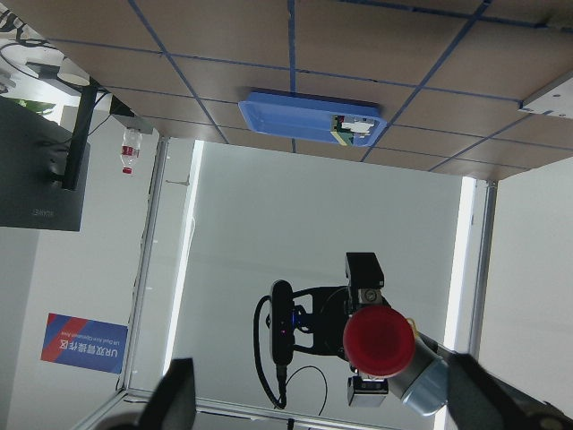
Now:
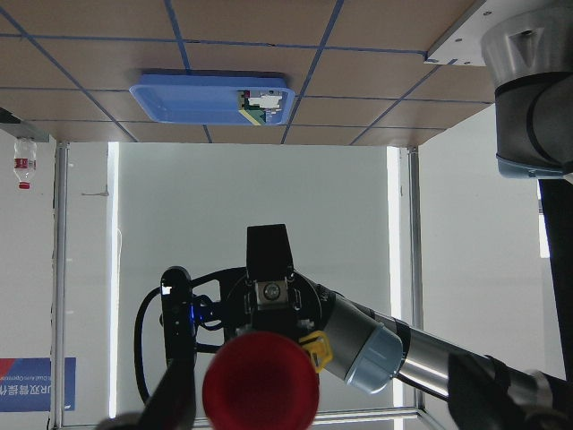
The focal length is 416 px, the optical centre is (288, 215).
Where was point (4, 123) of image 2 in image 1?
[121, 115]
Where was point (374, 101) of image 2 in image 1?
[461, 136]
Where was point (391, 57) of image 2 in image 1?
[486, 102]
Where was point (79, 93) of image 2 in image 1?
[192, 100]
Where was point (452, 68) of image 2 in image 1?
[546, 118]
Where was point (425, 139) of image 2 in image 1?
[507, 175]
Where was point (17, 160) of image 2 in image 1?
[124, 148]
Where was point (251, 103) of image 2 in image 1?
[343, 126]
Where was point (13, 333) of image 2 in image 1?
[90, 297]
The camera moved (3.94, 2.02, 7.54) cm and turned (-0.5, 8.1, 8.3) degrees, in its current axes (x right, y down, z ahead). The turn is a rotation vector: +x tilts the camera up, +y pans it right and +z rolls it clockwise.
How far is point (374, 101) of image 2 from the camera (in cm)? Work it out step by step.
Match in image 1: (461, 136)
Lens distortion: small
Corrected for the turn = (461, 136) rotated by (0.5, -8.1, -8.3) degrees = (383, 117)
Disparity in y = 117 - 101 = 16 px
Pixels from centre = 117 - 215 = -98 px
Depth = (focal length * move down - pixels from centre * move ahead) / disparity = (416 * 2.02 - (-98) * 7.54) / 16 = (840.32 - (-738.92)) / 16 = 1579.24 / 16 = 98.7 cm
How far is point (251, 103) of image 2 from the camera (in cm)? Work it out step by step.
Match in image 1: (343, 126)
Lens distortion: small
Corrected for the turn = (343, 126) rotated by (0.5, -8.1, -8.3) degrees = (271, 120)
Disparity in x = 271 - 251 = 20 px
Pixels from centre = 271 - 288 = -17 px
Depth = (focal length * move right - pixels from centre * move ahead) / disparity = (416 * 3.94 - (-17) * 7.54) / 20 = (1639.04 - (-128.18)) / 20 = 1767.22 / 20 = 88.4 cm
